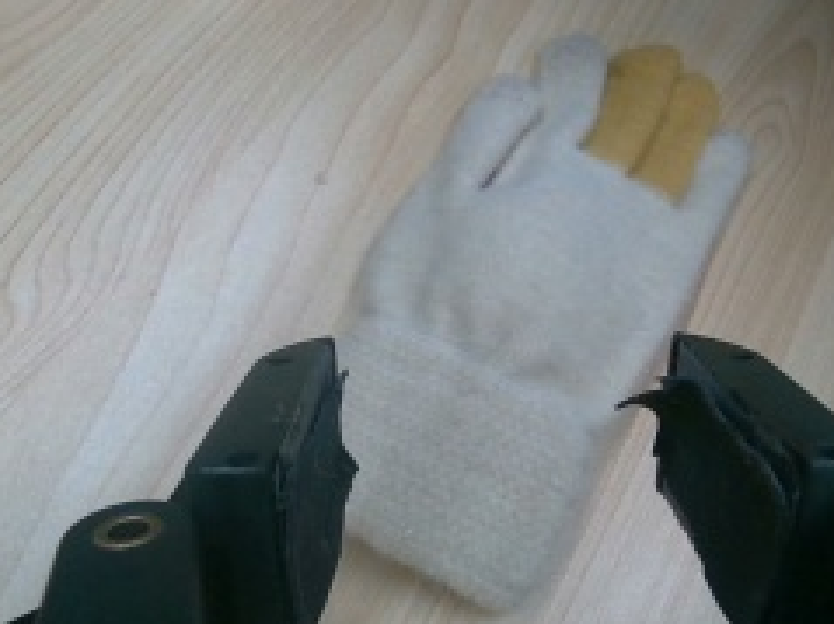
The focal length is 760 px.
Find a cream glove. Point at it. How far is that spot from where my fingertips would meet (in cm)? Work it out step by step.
Where the fingertips would meet: at (487, 378), depth: about 10.8 cm
Cream glove: at (539, 256), depth: about 20.3 cm
Forward = object depth - fingertip depth = 20.3 - 10.8 = 9.5 cm
Right of the fingertips: about 1.8 cm
Down from the fingertips: about -3.7 cm
Distance = sqrt(forward^2 + right^2 + down^2) = sqrt(9.5^2 + 1.8^2 + (-3.7)^2) = 10.4 cm
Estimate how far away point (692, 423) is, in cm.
10.0
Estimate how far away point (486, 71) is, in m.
0.263
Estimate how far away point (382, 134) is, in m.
0.245
